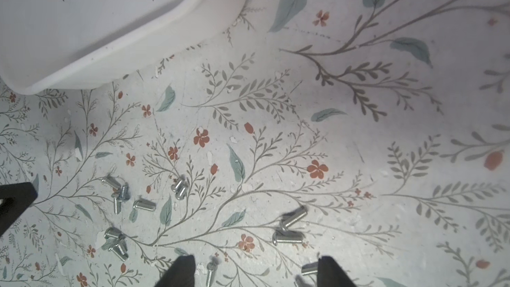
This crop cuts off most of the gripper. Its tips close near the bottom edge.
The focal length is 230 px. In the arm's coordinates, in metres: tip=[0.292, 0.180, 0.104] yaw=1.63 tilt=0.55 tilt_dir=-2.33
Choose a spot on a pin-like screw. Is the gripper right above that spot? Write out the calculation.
Pin-like screw: at (292, 236)
Spot straight below the gripper: (302, 199)
Gap right in the picture ≈ -0.007 m
Gap up in the picture ≈ -0.029 m
Picture right, in the arm's axes = (cos(yaw), sin(yaw)) = (cos(1.63), sin(1.63)) = (-0.059, 0.998)
Picture up, in the arm's axes = (-sin(yaw), cos(yaw)) = (-0.998, -0.059)
Move = gap right × picture right + gap up × picture up = -0.007 × (-0.059, 0.998) + (-0.029) × (-0.998, -0.059) = (0.029, -0.005) m
Goal = tip + move = (0.292, 0.180) + (0.029, -0.005) = (0.321, 0.175) m
Distance to move = √(0.029² + (-0.005)²) = 0.029 m
Lined up (within 0.02 m)? 0.029 ≥ 0.02, so no
